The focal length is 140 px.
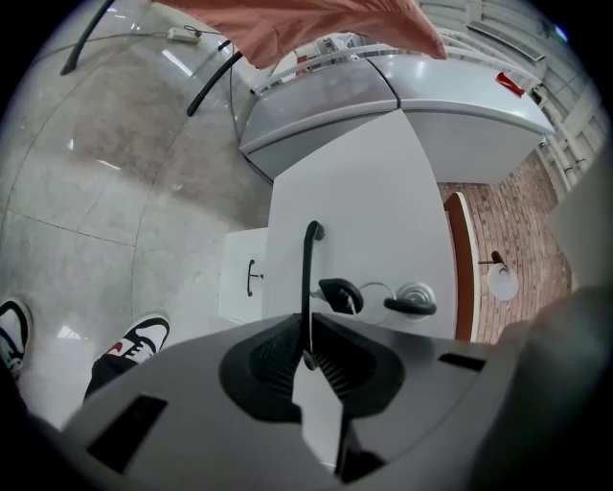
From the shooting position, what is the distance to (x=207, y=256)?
0.482 m

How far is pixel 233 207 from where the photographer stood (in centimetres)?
59.2

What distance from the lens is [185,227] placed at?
410 millimetres

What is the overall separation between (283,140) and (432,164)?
727mm

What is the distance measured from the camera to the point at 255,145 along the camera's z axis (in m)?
0.540

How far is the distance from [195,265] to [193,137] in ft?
1.635

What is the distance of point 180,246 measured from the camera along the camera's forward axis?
394mm

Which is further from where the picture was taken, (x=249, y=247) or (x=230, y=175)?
(x=230, y=175)

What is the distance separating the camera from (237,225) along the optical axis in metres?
0.613

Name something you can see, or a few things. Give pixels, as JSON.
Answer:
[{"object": "slim black bar handle", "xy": [307, 279]}]

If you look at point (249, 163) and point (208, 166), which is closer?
point (208, 166)

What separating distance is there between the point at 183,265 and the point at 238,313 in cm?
25.1

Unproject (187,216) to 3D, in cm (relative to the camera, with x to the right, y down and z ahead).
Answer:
(-41.8, -11.1, 41.6)

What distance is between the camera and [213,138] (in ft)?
1.548

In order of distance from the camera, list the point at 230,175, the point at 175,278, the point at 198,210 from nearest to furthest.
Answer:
the point at 175,278 < the point at 198,210 < the point at 230,175

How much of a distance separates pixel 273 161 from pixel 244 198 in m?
0.233

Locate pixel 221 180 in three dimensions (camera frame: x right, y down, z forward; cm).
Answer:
(-36.4, -28.7, 53.5)

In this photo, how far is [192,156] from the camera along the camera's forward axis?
1.339 feet
